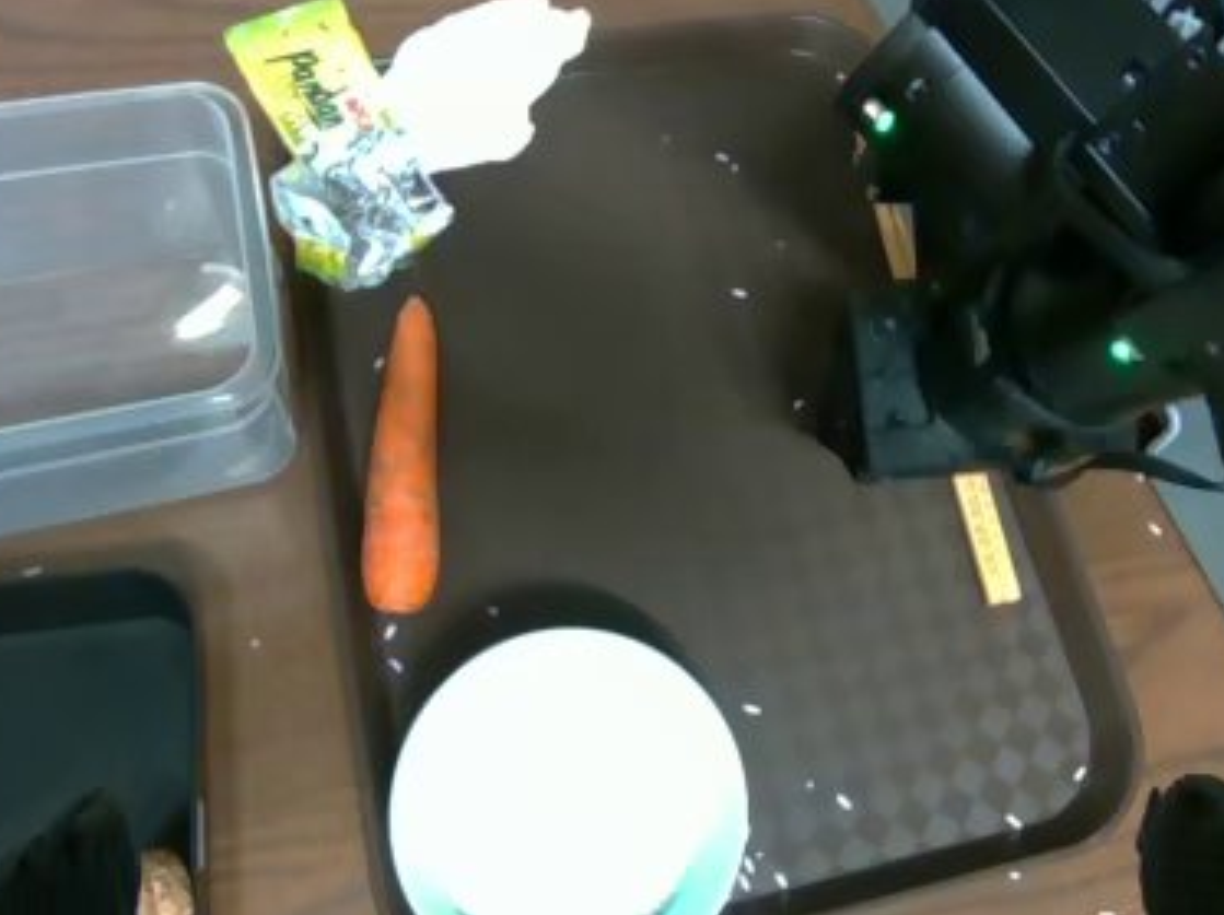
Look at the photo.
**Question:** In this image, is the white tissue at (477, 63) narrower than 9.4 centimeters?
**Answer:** yep

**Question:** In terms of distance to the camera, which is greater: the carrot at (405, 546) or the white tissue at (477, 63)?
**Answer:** The white tissue is further.

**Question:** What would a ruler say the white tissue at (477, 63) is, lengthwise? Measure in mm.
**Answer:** About 99 millimeters, I think.

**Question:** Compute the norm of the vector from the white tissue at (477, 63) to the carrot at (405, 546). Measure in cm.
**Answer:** That's roughly 23.3 centimeters.

